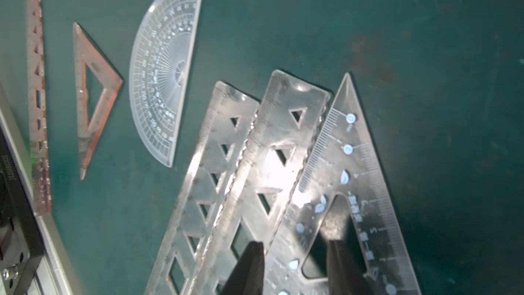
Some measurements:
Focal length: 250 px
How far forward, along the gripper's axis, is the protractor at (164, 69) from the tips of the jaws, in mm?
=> 95
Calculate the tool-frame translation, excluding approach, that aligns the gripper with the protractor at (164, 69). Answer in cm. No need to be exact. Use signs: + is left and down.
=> [9, -4]
